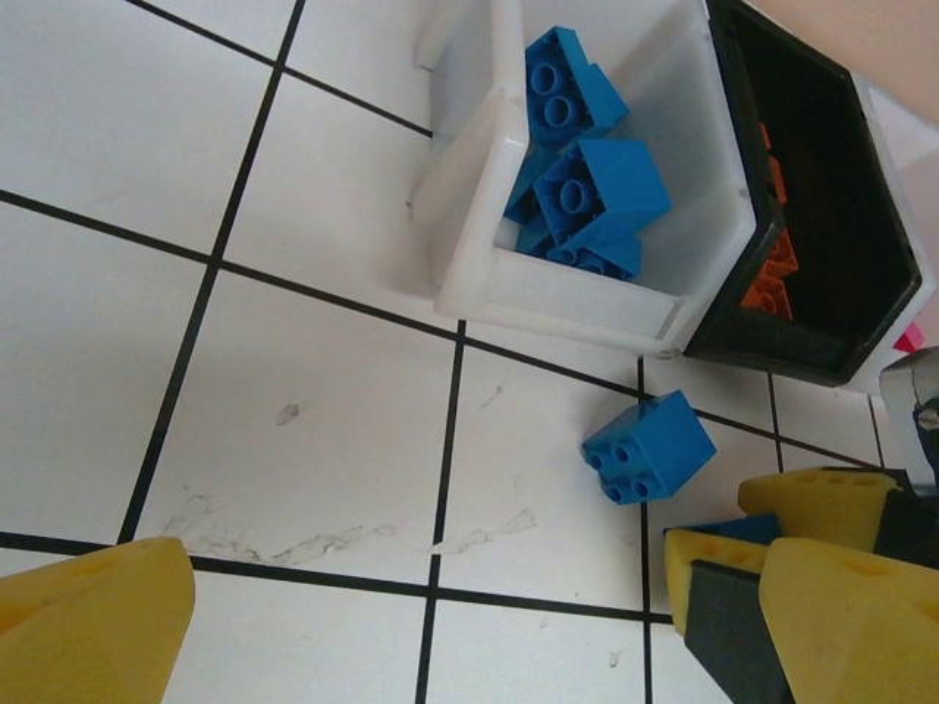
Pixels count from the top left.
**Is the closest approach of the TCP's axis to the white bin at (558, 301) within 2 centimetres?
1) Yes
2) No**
2

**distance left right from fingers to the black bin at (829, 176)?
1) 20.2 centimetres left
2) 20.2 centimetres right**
2

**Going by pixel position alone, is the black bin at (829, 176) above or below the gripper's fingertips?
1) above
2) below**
1

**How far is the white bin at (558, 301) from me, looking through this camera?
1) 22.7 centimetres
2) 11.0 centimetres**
1

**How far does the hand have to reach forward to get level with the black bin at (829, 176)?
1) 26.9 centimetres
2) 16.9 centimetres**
1

